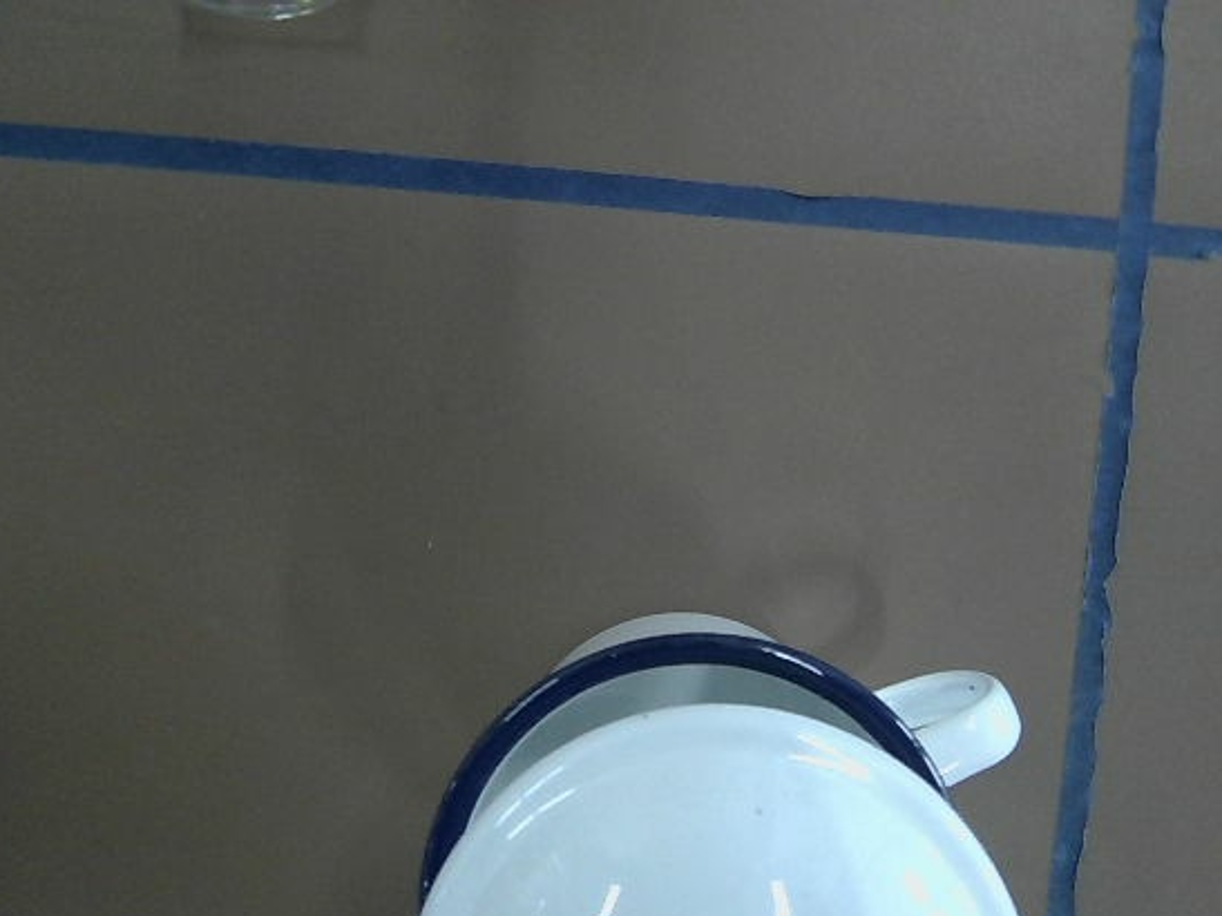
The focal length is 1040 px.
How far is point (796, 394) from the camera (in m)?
0.306
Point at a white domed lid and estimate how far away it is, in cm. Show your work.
Position in the image: (722, 847)
Edges: (434, 888), (1004, 888)
Span in pixels = 1004 - 434 = 570 px
Actual span ≈ 8.7 cm
Distance = focal length × actual span / span in pixels = 1040 × 8.7 / 570 = 15.9 cm
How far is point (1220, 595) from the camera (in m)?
0.311
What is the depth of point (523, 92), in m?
0.301
